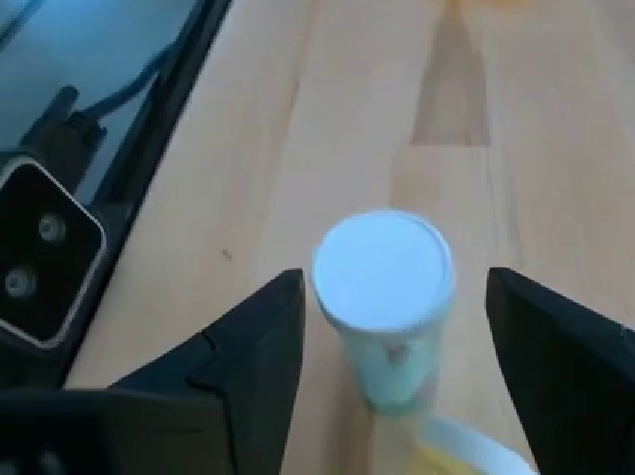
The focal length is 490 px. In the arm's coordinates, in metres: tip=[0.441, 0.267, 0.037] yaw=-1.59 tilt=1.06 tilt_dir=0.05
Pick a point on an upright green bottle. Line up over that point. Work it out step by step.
Upright green bottle: pixel (383, 302)
Going straight down, the gripper lands at: (405, 286)
Offset right in the image ≈ -0.004 m
Offset up in the image ≈ -0.013 m
Image right, in the arm's axes = (cos(yaw), sin(yaw)) = (cos(-1.59), sin(-1.59)) = (-0.019, -1.000)
Image up, in the arm's axes = (-sin(yaw), cos(yaw)) = (1.000, -0.019)
Move = offset right · image right + offset up · image up = -0.004 · (-0.019, -1.000) + (-0.013) · (1.000, -0.019) = (-0.013, 0.004) m
New position = tip + move = (0.441, 0.267) + (-0.013, 0.004) = (0.428, 0.271) m
Length of the move = √((-0.013)² + 0.004²) = 0.014 m
Lined up already (within 0.02 m)? 0.014 < 0.02, so yes
